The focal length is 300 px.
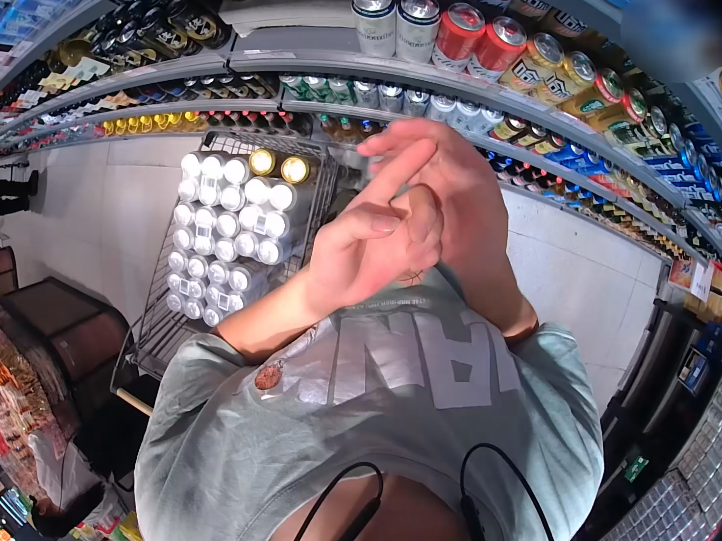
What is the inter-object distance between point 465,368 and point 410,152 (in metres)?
0.181

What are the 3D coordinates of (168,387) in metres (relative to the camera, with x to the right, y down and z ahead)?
(-0.212, 0.130, 0.266)

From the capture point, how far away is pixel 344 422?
197 millimetres

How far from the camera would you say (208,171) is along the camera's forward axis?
62.3 cm

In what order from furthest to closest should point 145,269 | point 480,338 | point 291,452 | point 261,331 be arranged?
point 145,269 → point 261,331 → point 480,338 → point 291,452

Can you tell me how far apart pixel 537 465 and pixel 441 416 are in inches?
3.96

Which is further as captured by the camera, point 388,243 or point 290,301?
point 290,301

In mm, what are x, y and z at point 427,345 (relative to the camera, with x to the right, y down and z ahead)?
(62, 68, 267)

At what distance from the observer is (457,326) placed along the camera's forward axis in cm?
28.9

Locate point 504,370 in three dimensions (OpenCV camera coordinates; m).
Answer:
(0.134, 0.089, 0.244)

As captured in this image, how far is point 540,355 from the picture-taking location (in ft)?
1.002

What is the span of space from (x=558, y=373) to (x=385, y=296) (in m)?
0.234

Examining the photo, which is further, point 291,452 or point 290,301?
point 290,301

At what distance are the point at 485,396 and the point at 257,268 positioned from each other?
66.9 cm

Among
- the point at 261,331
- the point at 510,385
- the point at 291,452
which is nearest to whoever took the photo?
the point at 291,452

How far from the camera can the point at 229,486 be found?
6.20 inches

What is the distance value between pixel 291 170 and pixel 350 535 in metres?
0.661

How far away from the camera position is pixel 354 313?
33.4cm

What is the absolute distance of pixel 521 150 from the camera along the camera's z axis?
79.2cm

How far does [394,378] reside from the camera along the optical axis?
233 millimetres

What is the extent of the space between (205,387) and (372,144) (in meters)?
0.269

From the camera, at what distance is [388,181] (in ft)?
0.688
